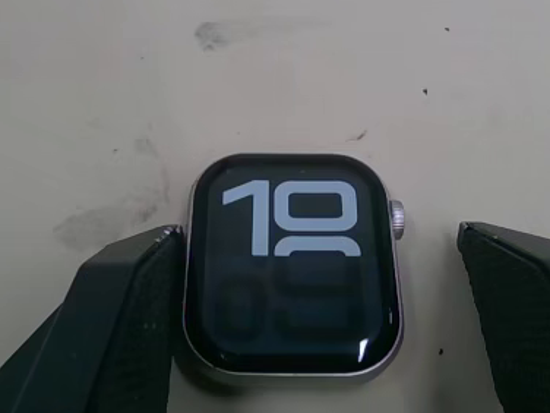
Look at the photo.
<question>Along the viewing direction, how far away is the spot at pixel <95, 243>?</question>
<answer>Looks like 106 millimeters.</answer>
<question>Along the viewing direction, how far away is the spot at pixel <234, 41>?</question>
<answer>Looks like 133 millimeters.</answer>
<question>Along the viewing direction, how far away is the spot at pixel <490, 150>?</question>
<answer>Looks like 120 millimeters.</answer>
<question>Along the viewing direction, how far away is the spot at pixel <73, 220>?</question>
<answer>Looks like 108 millimeters.</answer>
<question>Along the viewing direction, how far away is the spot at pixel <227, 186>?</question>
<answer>Looks like 104 millimeters.</answer>
